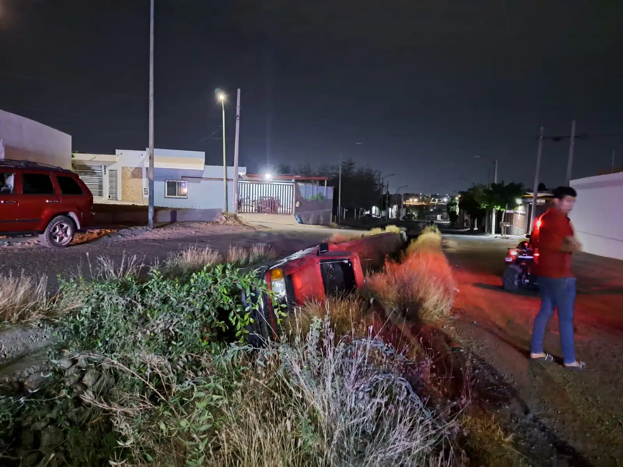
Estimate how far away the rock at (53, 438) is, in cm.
389.8
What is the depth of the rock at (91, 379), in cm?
449.6
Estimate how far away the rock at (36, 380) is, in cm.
445.7
